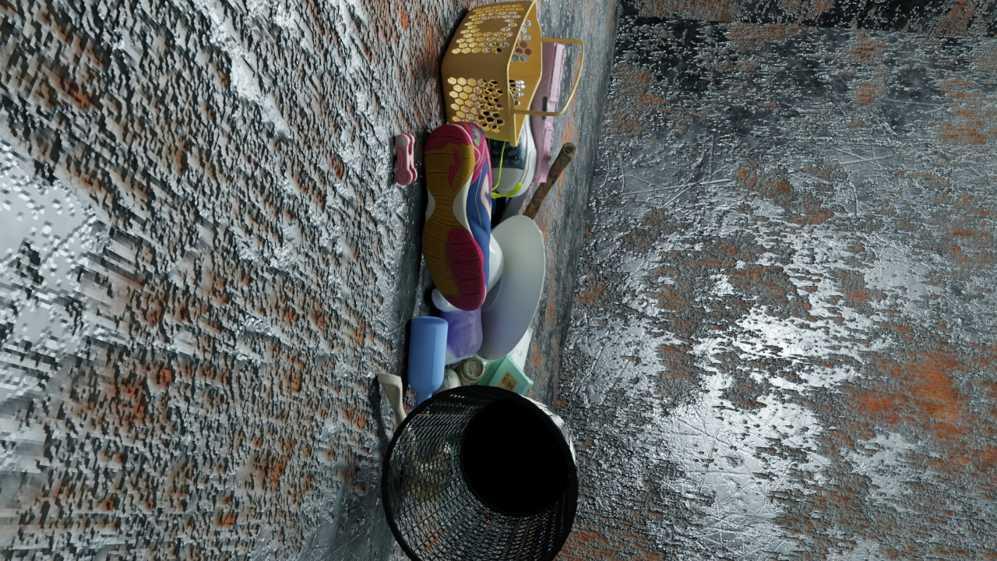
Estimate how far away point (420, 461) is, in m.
0.883
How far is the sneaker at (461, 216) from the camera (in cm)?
92.4
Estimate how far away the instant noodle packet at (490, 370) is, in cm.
127.5
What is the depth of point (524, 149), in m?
1.123
